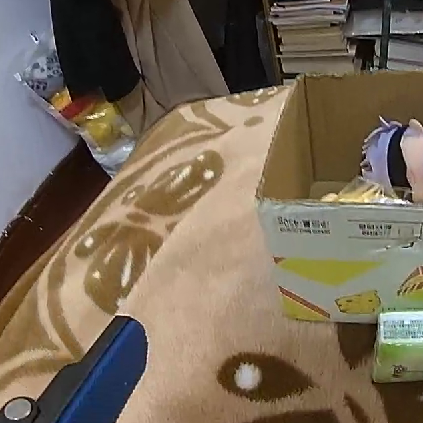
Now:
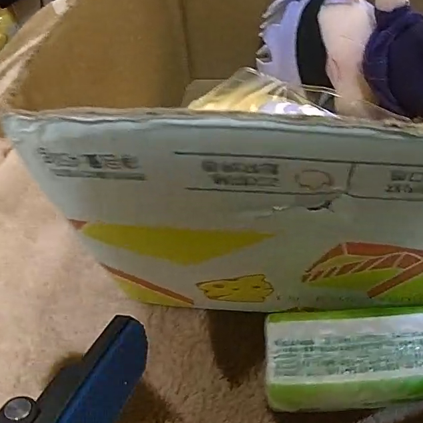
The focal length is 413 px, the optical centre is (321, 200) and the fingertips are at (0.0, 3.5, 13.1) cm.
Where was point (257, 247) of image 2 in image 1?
[374, 271]
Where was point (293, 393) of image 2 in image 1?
[388, 372]
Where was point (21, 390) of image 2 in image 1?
[199, 378]
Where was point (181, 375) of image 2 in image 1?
[319, 360]
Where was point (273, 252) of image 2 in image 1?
[382, 274]
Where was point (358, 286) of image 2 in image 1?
out of view
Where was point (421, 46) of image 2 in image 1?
out of view
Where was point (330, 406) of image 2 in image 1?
[411, 380]
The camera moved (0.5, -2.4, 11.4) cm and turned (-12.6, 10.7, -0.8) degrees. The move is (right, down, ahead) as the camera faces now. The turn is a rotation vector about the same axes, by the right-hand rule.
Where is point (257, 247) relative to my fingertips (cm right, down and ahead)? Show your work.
In image 1: (374, 271)
Lens distortion: small
Corrected for the turn = (374, 271) rotated by (12.6, -10.7, 0.8) degrees = (296, 179)
Parallax in y = 179 - 247 = -68 px
Pixels from centre = 179 - 200 = -21 px
Depth = (focal length × move down - pixels from centre × move ahead) / parallax = (413 × (-2.4) - (-21) × 11.4) / (-68) = (-991.2 - (-239.4)) / (-68) = -751.8 / (-68) = 11.1 cm
Right of the camera = (x - centre x) × depth / focal length = (257 - 321) × 11.1 / 413 = -1.7 cm
Down from the camera = (y - centre y) × depth / focal length = (247 - 200) × 11.1 / 413 = 1.3 cm
Offset = (right, down, depth) - fingertips = (-1.7, 1.3, 11.1) - (0.0, 3.5, 13.1) = (-1.7, -2.2, -2.0) cm
Between the fingers? no
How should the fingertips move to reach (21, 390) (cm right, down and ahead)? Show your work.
In image 1: (199, 378)
Lens distortion: too large to triangulate
Estimated depth ≈ 13.5 cm
Right of the camera ≈ -13.6 cm
Down from the camera ≈ 8.6 cm
Offset = (right, down, depth) - fingertips = (-13.6, 8.6, 13.5) - (0.0, 3.5, 13.1) = (-13.6, 5.1, 0.4) cm
Between the fingers? no
